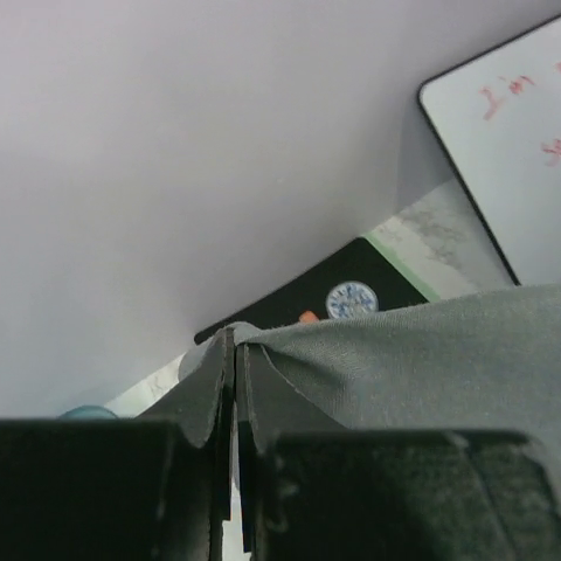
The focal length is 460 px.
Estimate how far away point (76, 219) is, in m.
0.461
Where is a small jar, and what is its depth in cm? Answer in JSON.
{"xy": [350, 302], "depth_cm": 58.9}
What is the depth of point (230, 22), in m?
0.401
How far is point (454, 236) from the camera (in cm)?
67.4
